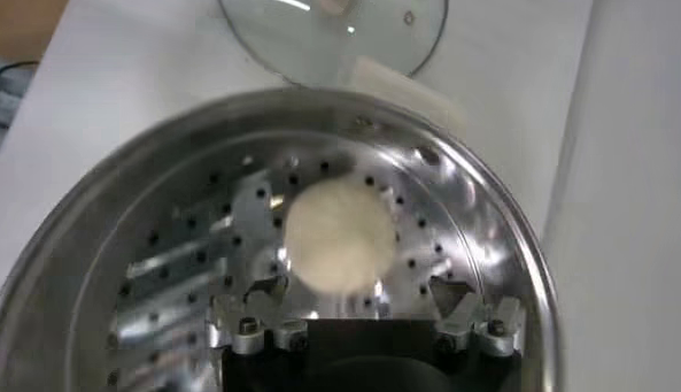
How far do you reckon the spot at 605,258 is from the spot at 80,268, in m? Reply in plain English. Estimated: 0.491 m.
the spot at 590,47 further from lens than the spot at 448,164 Yes.
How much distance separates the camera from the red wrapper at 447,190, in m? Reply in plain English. I don't see a red wrapper.
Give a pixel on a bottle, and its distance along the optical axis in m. No bottle in view, so I can't say.
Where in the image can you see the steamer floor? 178,269
